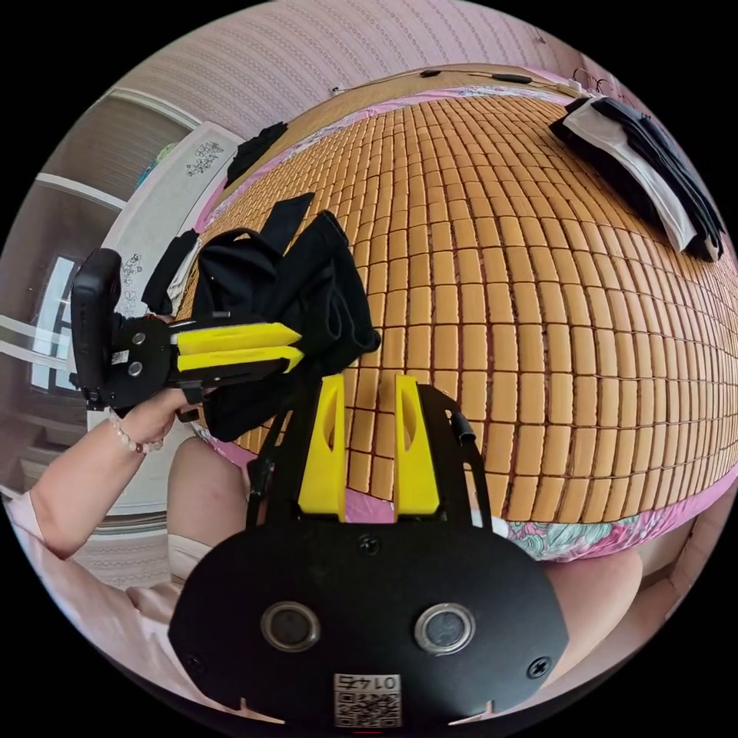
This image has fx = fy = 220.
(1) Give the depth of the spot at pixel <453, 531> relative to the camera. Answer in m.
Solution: 0.046
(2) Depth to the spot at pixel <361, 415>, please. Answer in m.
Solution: 0.204
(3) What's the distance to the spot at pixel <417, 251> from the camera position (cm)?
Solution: 20.3
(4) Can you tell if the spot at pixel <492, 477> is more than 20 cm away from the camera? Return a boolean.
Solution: False
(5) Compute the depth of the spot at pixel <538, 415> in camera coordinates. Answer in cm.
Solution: 13.6
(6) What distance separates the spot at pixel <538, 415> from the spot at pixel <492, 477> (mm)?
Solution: 61
